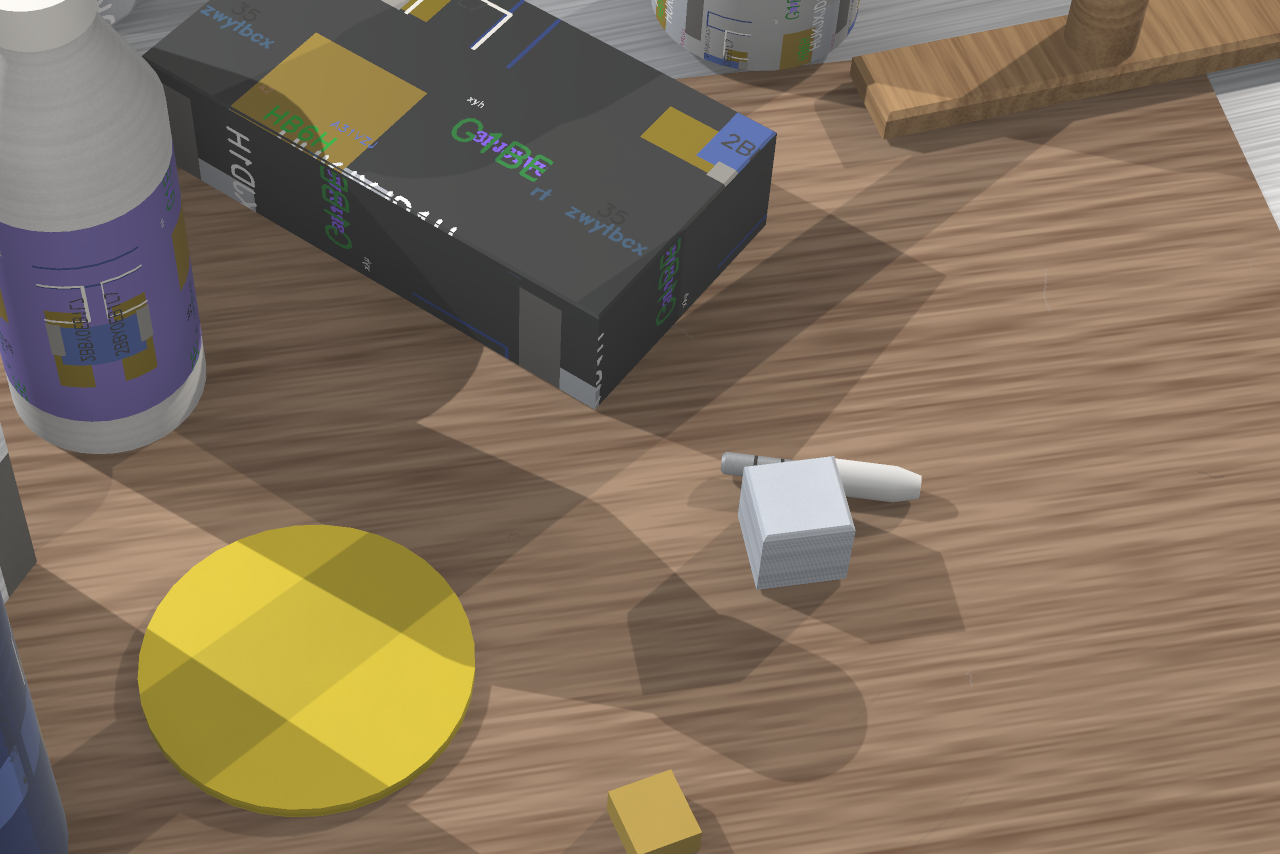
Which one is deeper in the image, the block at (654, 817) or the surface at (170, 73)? the surface at (170, 73)
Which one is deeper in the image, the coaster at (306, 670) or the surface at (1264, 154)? the surface at (1264, 154)
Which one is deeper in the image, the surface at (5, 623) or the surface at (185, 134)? the surface at (185, 134)
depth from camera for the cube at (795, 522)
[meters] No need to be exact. 0.66 m
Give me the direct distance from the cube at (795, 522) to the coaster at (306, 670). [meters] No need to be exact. 0.14 m
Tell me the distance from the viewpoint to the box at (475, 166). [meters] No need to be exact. 0.71 m
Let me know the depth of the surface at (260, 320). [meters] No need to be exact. 0.73 m
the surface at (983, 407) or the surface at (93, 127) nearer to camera the surface at (93, 127)
